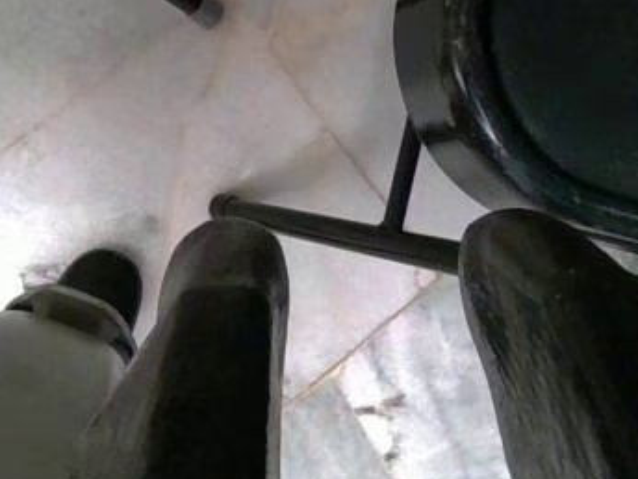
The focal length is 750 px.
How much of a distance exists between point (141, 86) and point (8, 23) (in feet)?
0.370

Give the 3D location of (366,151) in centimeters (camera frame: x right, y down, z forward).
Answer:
(3.8, -7.4, 62.7)

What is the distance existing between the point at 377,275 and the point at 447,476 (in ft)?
0.646

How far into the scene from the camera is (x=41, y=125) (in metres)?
0.573

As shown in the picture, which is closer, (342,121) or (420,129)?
(420,129)

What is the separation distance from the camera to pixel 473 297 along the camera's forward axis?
9.9 cm

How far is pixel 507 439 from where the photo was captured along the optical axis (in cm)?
9.1

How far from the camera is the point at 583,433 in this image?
6.8 centimetres

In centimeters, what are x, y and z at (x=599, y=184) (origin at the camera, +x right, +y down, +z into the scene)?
(9.1, -1.8, 25.0)

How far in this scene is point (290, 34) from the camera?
60.4 centimetres

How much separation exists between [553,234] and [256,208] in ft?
1.679

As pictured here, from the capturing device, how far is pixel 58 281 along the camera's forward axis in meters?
0.584

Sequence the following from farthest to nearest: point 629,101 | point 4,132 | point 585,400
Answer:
point 4,132 → point 629,101 → point 585,400

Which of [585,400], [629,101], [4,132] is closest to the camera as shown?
[585,400]

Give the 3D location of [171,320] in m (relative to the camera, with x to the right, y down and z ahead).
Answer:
(-0.015, 0.008, 0.074)

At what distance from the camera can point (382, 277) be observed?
0.647m

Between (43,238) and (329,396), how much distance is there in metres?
0.273

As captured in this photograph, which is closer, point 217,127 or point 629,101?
point 629,101

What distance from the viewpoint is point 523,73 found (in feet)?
0.789

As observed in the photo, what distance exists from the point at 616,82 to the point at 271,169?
1.281 ft

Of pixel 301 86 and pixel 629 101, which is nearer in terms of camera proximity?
pixel 629 101

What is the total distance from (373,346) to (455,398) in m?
0.088

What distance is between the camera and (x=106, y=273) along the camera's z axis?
56.8cm
